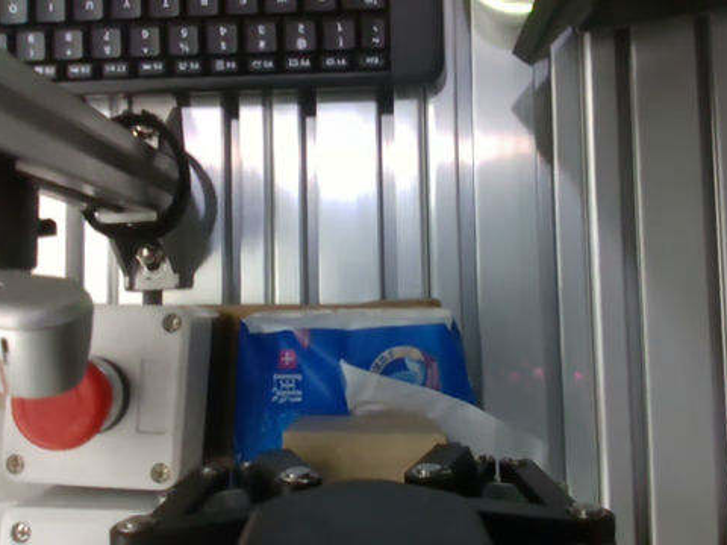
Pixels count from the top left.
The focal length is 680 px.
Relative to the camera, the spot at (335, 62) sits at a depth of 13 inches.
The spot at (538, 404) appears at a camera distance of 13 inches.
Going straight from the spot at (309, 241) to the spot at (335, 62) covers 3 inches.
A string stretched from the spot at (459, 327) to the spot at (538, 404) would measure 2 inches.
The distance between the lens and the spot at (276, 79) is 13 inches.
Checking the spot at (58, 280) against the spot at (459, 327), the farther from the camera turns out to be the spot at (459, 327).
